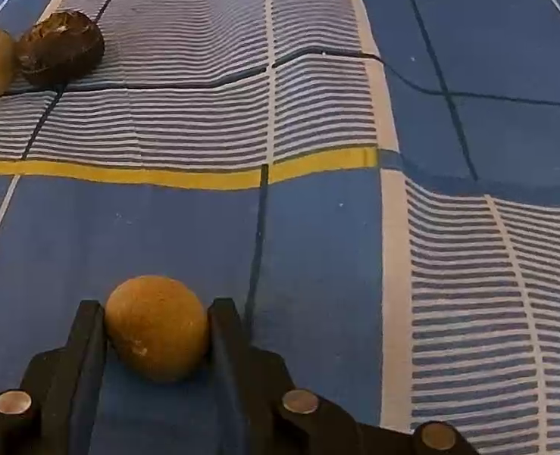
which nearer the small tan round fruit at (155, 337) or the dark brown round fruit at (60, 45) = small tan round fruit
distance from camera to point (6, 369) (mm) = 114
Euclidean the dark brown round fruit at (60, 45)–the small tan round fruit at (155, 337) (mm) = 139
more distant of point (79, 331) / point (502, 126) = point (502, 126)
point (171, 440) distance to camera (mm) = 105
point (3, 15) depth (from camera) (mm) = 220
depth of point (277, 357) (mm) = 102
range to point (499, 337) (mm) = 113
